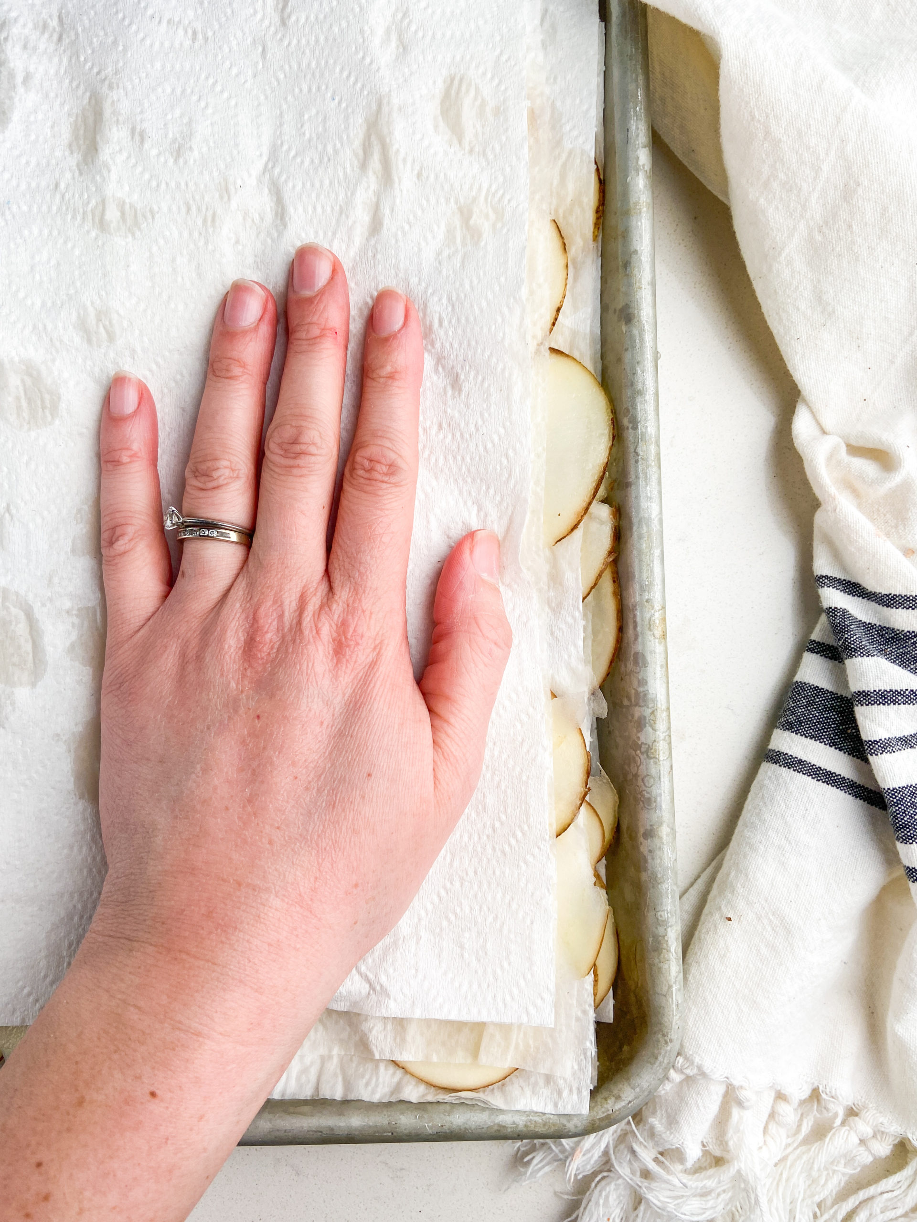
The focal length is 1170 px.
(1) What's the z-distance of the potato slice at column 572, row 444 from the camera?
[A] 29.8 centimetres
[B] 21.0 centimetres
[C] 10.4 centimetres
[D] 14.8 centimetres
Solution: [A] 29.8 centimetres
